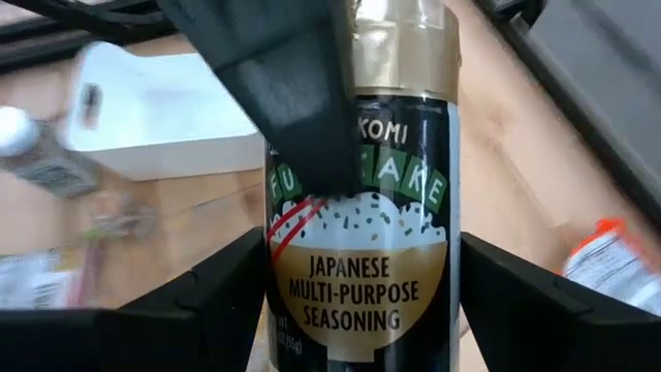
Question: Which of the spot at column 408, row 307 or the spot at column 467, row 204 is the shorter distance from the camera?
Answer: The spot at column 408, row 307

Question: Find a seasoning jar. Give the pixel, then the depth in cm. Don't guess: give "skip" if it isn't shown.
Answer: column 360, row 257, 7.6 cm

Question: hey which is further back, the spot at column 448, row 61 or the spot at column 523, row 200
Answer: The spot at column 523, row 200

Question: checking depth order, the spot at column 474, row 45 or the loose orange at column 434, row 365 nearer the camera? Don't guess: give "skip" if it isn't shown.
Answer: skip

